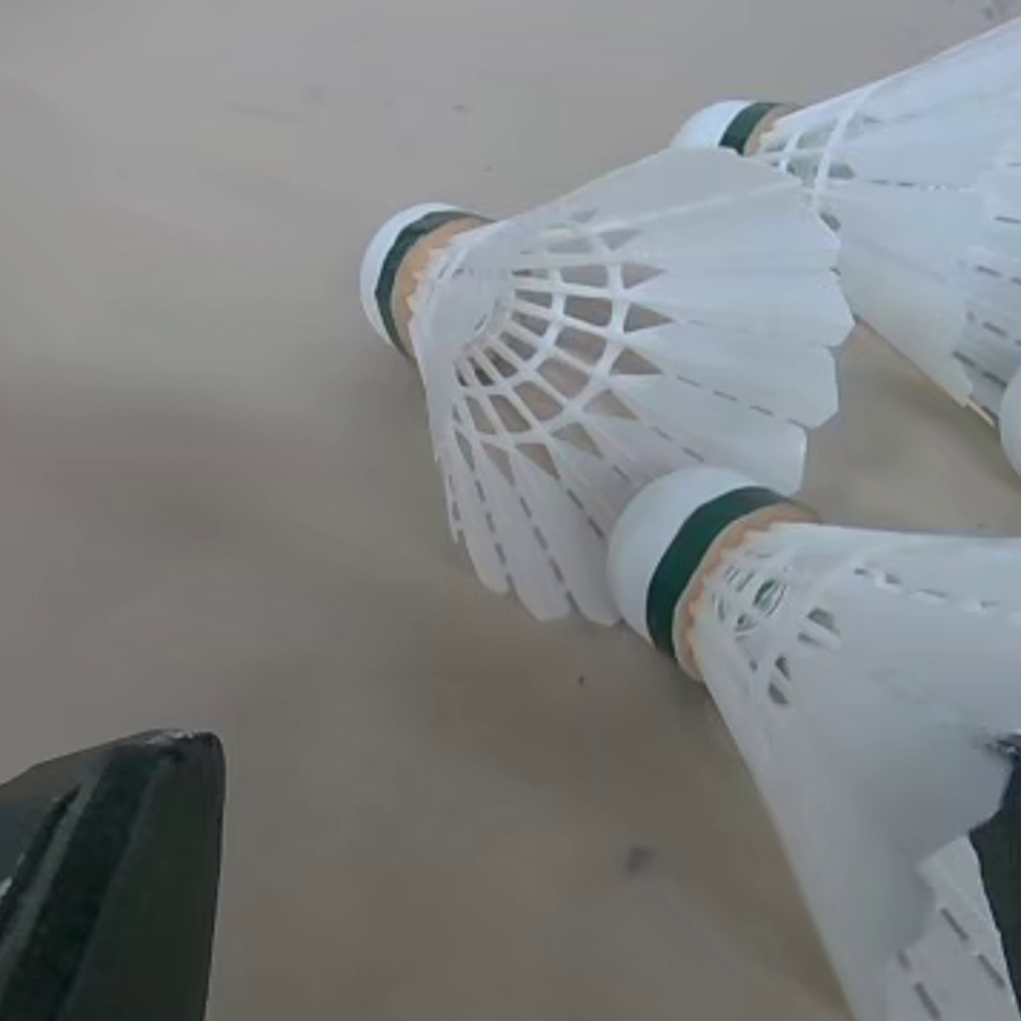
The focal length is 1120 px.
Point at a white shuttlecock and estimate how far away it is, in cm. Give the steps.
Location: (619, 336)
Opposite edges: (434, 432), (836, 344)
Size in the image = √((836 - 434)² + (432 - 344)²) = 412 px
Real size ≈ 5.8 cm
Depth = focal length · real size / size in the image = 1120 · 5.8 / 412 = 15.8 cm
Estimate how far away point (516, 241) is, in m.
0.154
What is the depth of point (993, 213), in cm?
16.7
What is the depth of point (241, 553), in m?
0.155
